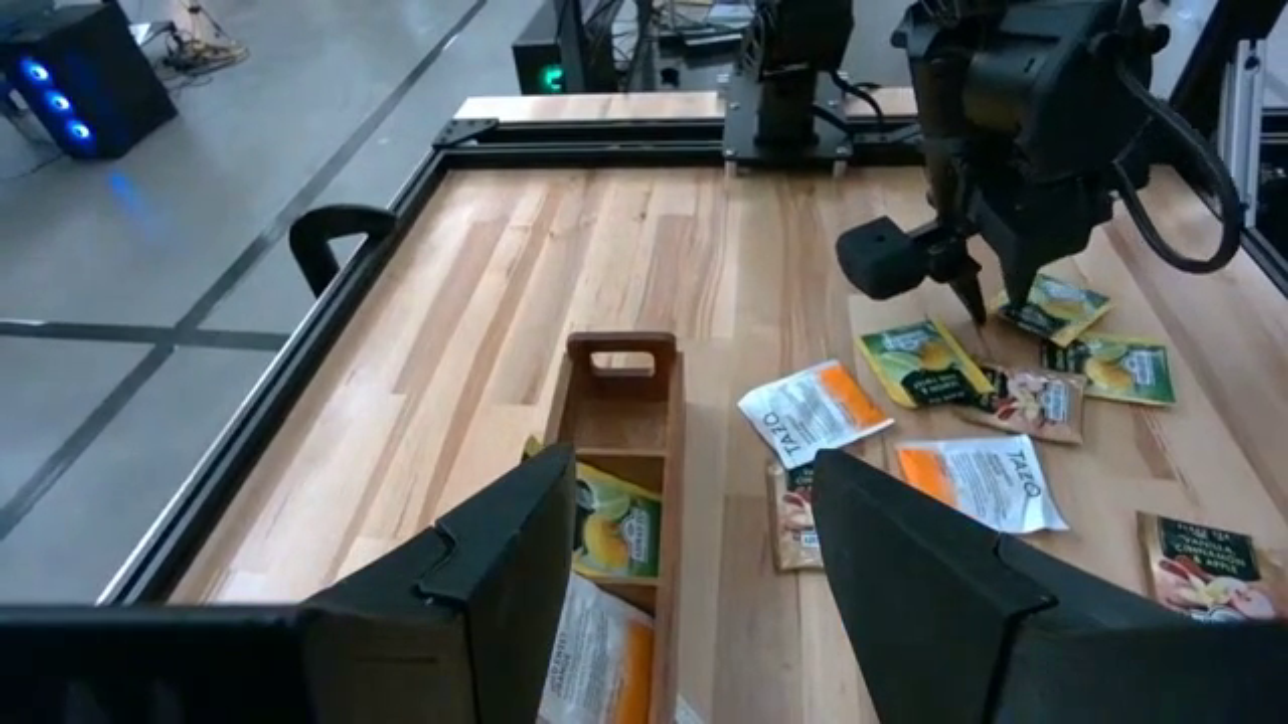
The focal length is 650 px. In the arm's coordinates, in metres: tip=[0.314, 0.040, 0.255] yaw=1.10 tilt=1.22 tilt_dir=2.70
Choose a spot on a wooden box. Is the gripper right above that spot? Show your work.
Wooden box: pixel (618, 403)
Going straight down, the gripper lands: below the picture
Gap right in the picture ≈ -0.052 m
Gap up in the picture ≈ 0.254 m
Picture right, in the arm's axes = (cos(yaw), sin(yaw)) = (cos(1.10), sin(1.10)) = (0.454, 0.891)
Picture up, in the arm's axes = (-sin(yaw), cos(yaw)) = (-0.891, 0.454)
Move = gap right × picture right + gap up × picture up = -0.052 × (0.454, 0.891) + 0.254 × (-0.891, 0.454) = (-0.250, 0.069) m
Target = tip + move = (0.314, 0.040) + (-0.250, 0.069) = (0.064, 0.109) m
Distance to move = √((-0.250)² + 0.069²) = 0.259 m
Lined up (within 0.02 m)? 0.259 ≥ 0.02, so no
